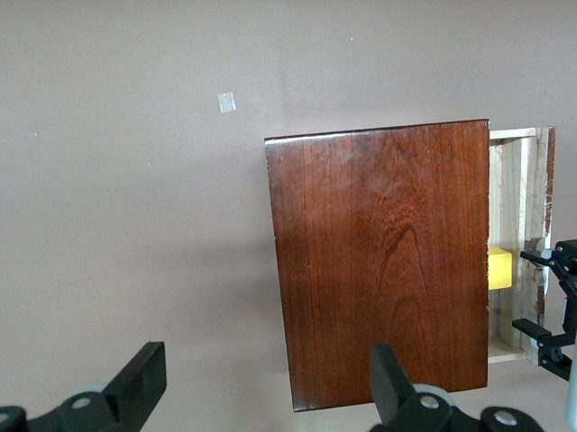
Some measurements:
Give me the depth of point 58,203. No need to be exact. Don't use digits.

fifty-eight centimetres

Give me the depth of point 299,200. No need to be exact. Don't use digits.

forty centimetres

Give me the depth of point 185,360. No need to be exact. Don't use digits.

sixty-four centimetres

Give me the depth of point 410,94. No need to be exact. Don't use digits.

fifty-nine centimetres

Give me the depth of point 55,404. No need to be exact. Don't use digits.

sixty-four centimetres

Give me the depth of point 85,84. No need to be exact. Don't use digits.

fifty-six centimetres

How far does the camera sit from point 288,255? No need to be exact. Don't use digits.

forty-one centimetres

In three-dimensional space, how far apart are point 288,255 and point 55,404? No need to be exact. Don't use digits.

fifty-eight centimetres

